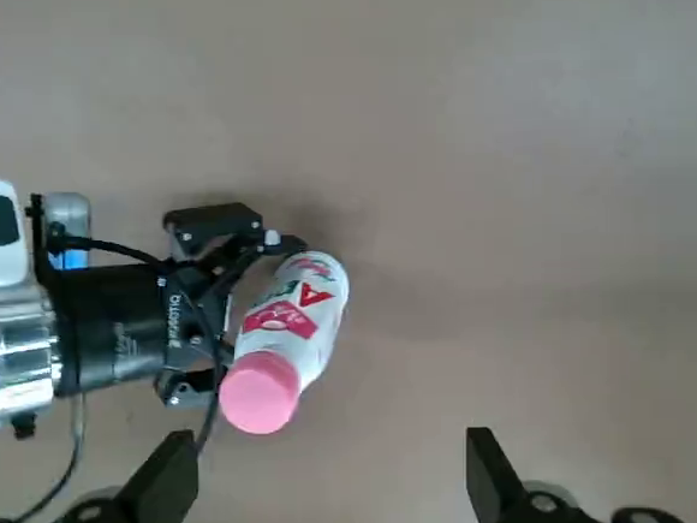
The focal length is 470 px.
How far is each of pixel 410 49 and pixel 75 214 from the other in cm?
27.2

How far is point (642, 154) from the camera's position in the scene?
37.7 cm

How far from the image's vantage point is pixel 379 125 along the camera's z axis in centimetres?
39.0

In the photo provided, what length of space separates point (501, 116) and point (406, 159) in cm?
8.5

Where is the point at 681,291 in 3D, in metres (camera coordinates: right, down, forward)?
(0.297, 0.027, 0.403)

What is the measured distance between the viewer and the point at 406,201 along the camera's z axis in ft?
1.33

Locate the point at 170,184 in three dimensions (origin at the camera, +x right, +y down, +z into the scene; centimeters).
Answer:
(-15.9, -6.9, 41.9)

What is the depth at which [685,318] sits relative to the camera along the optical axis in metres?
0.41

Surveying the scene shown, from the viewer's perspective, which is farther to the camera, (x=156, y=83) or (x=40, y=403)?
(x=156, y=83)

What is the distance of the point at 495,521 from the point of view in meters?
0.10

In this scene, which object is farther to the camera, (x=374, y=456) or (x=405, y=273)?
(x=374, y=456)

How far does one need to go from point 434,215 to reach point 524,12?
0.565ft

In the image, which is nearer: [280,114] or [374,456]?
[280,114]

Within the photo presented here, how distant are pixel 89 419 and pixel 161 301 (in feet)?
1.02

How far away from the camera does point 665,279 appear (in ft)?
1.32

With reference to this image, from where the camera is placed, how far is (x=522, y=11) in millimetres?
360

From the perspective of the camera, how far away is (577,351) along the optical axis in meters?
0.42
